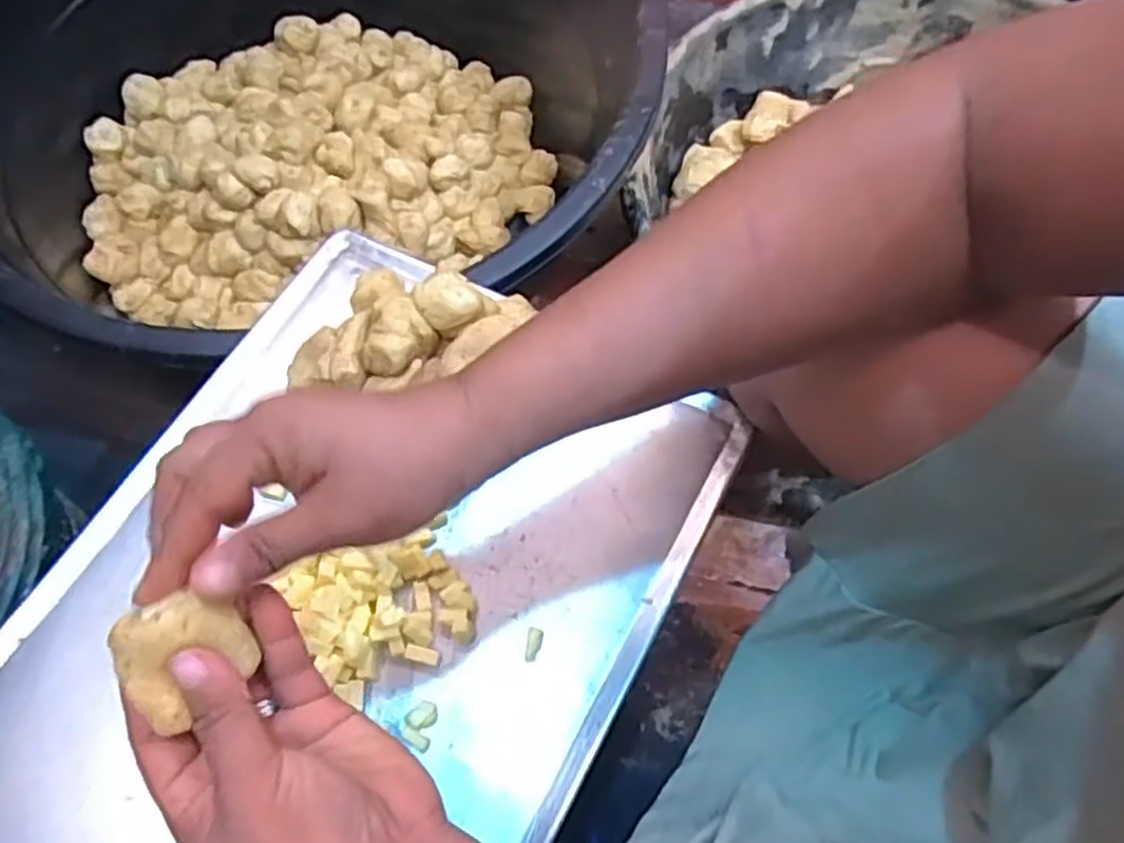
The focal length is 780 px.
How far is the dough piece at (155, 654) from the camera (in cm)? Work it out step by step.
Edges: (127, 707), (238, 609)
Actual size ≈ 5.3 cm
Size in pixels = sqrt((238 - 127)^2 + (707 - 609)^2) = 148 px
Depth = focal length * actual size / size in pixels = 780 * 5.3 / 148 = 27.9 cm
